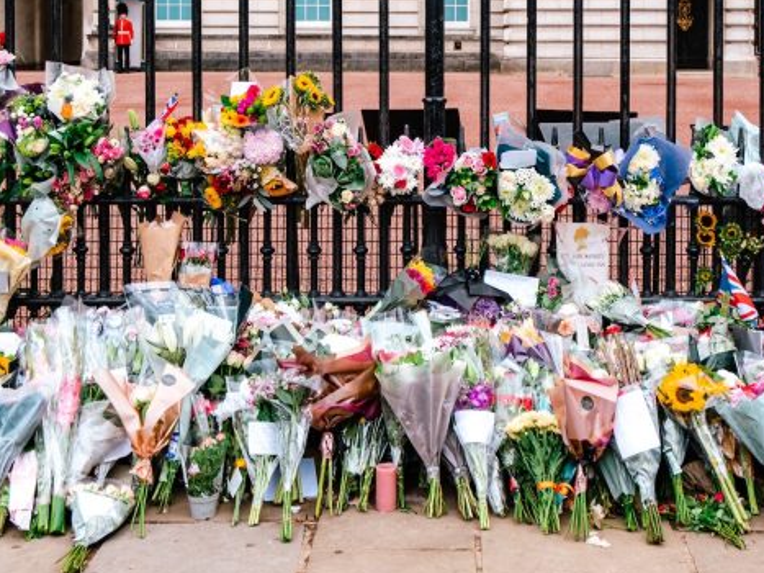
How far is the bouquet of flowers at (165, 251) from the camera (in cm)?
540.2
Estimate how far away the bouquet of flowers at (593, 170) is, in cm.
541.0
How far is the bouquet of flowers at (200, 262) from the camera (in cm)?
543.0
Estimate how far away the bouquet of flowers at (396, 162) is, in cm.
540.6
